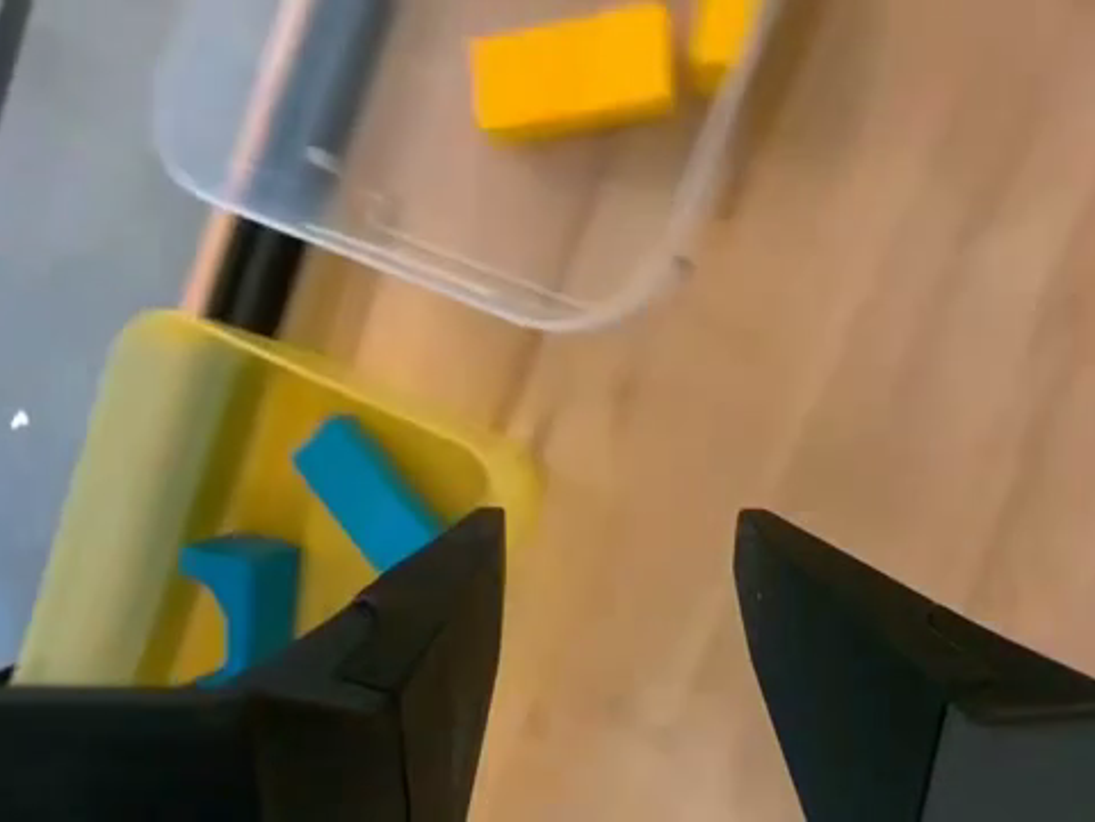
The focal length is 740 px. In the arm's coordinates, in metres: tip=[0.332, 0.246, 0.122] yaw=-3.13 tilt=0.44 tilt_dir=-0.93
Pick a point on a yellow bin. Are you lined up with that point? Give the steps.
Yellow bin: pixel (151, 503)
Where the gripper would land: (711, 480)
Offset right in the image ≈ -0.180 m
Offset up in the image ≈ -0.009 m
Image right, in the arm's axes = (cos(yaw), sin(yaw)) = (cos(-3.13), sin(-3.13)) = (-1.000, -0.012)
Image up, in the arm's axes = (-sin(yaw), cos(yaw)) = (0.012, -1.000)
Move = offset right × image right + offset up × image up = -0.180 × (-1.000, -0.012) + (-0.009) × (0.012, -1.000) = (0.180, 0.011) m
Target = tip + move = (0.332, 0.246) + (0.180, 0.011) = (0.512, 0.257) m
Distance to move = √(0.180² + 0.011²) = 0.180 m
Lined up (within 0.02 m)? 0.180 ≥ 0.02, so no
